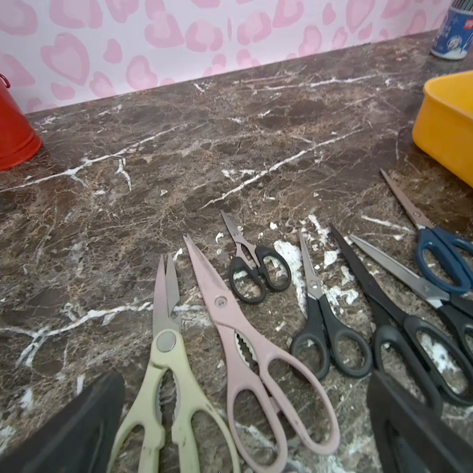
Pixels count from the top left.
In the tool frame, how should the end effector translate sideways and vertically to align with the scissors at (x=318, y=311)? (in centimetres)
In the gripper's frame, pointing the fingers straight at the scissors at (x=318, y=311) calls for a shift of 6.4 cm right and 7.1 cm down.

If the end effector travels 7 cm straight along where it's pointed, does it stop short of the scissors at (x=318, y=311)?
yep

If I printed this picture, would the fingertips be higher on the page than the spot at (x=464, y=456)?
Yep.

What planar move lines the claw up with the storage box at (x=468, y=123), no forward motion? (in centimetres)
The in-plane displacement between the gripper axis and the storage box at (x=468, y=123) amounts to 23.9 cm right and 6.1 cm up.

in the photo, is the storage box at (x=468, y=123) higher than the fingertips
Yep.

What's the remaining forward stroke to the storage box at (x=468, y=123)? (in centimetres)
The gripper's remaining advance to be level with the storage box at (x=468, y=123) is 23.9 cm.

